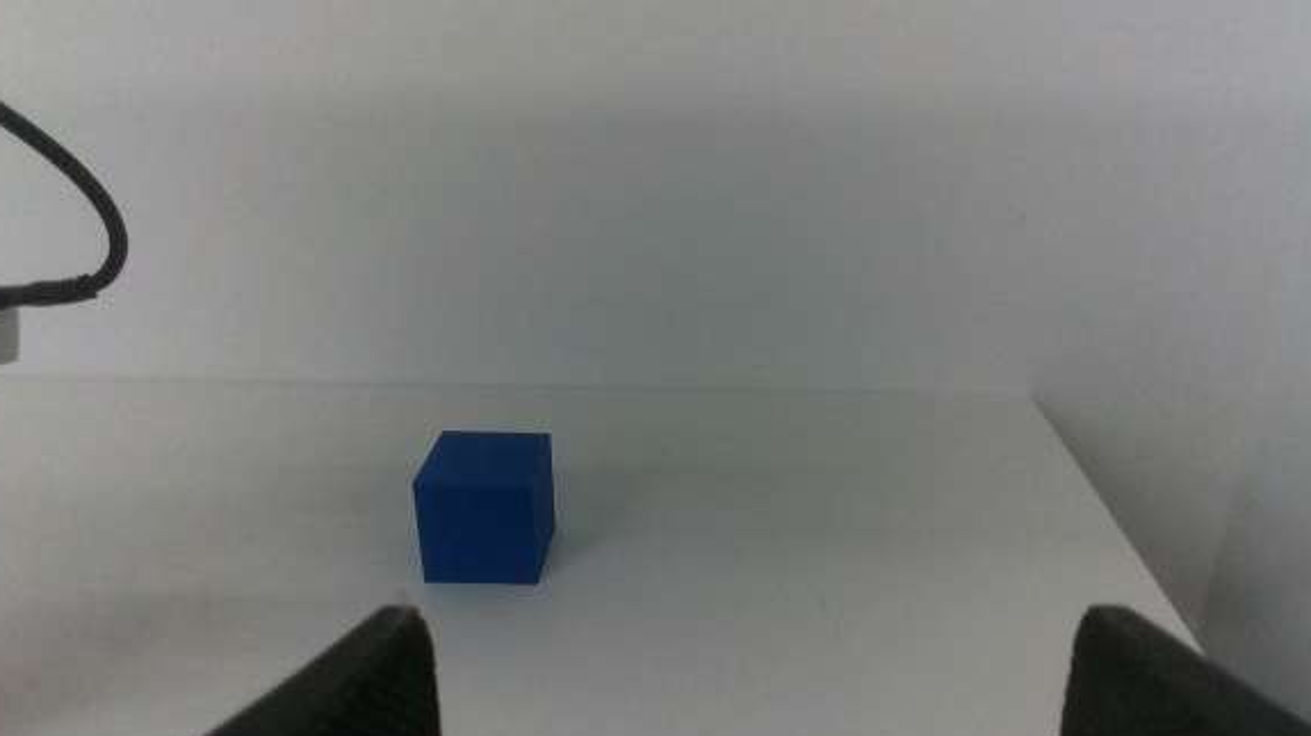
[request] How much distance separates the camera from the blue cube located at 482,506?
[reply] 17.3 in
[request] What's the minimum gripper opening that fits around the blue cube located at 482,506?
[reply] 2.4 in
